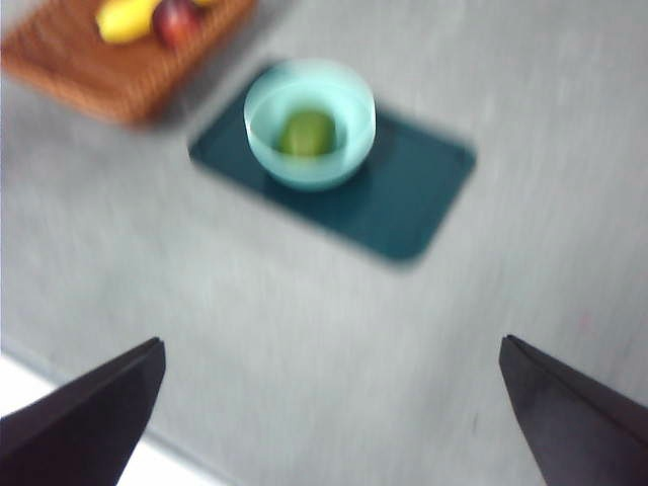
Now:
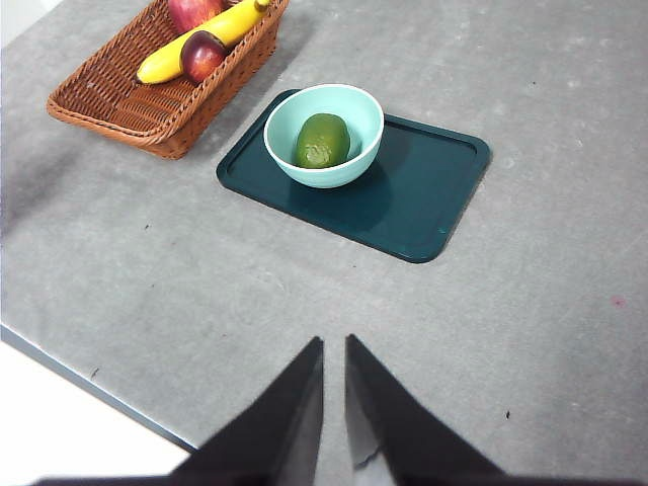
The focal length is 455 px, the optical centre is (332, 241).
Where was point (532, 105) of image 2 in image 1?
[521, 105]
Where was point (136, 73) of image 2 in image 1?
[96, 28]
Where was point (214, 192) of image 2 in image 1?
[184, 174]
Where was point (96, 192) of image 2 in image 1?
[52, 161]
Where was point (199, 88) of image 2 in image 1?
[173, 56]
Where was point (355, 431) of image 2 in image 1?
on the gripper
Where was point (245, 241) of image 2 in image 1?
[218, 230]
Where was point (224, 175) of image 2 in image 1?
[196, 154]
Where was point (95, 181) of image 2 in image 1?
[51, 148]
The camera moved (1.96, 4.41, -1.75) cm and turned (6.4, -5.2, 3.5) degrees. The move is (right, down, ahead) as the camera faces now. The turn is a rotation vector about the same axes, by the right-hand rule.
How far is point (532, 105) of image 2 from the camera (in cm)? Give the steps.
Match in image 1: (521, 105)
Lens distortion: small
Without the rotation = (521, 105) rotated by (-6.4, 5.2, -3.5) degrees = (558, 142)
Disparity in y = 142 - 105 = 37 px
Pixels from centre = 142 - 241 = -99 px
Depth = (focal length × move down - pixels from centre × move ahead) / disparity = (455 × 4.41 - (-99) × (-1.75)) / 37 = (2006.55 - 173.25) / 37 = 1833.3 / 37 = 49.5 cm
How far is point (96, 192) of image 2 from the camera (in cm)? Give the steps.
Match in image 1: (52, 161)
Lens distortion: small
Without the rotation = (52, 161) rotated by (-6.4, 5.2, -3.5) degrees = (106, 230)
Disparity in y = 230 - 192 = 38 px
Pixels from centre = 230 - 241 = -11 px
Depth = (focal length × move down - pixels from centre × move ahead) / disparity = (455 × 4.41 - (-11) × (-1.75)) / 38 = (2006.55 - 19.25) / 38 = 1987.3 / 38 = 52.3 cm
